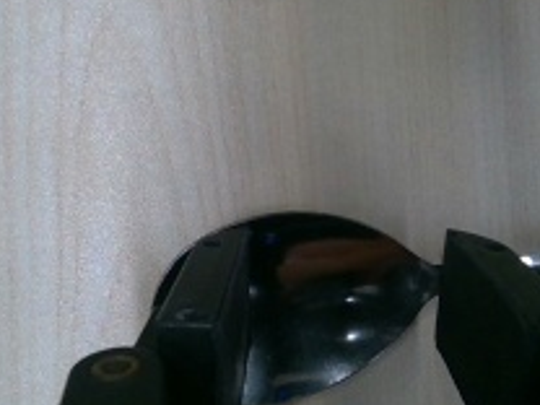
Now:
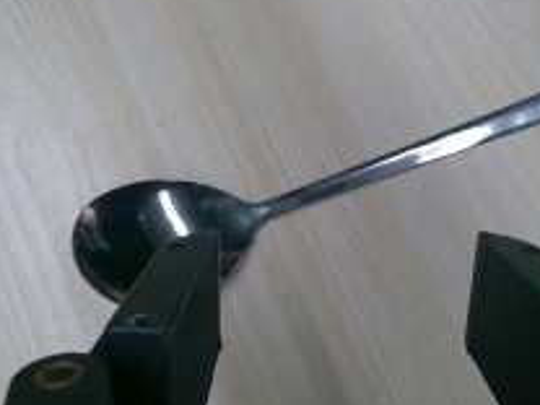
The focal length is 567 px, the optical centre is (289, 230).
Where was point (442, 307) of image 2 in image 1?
out of view
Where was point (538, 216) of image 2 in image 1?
out of view
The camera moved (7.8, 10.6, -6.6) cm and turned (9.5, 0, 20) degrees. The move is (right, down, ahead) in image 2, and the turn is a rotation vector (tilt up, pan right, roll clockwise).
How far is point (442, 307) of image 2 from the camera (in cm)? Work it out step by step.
Same point in image 1: out of view, so can't triangulate
Depth ~ 16.9 cm
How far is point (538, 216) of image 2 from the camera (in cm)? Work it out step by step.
Same point in image 1: out of view, so can't triangulate
Depth ~ 17.6 cm
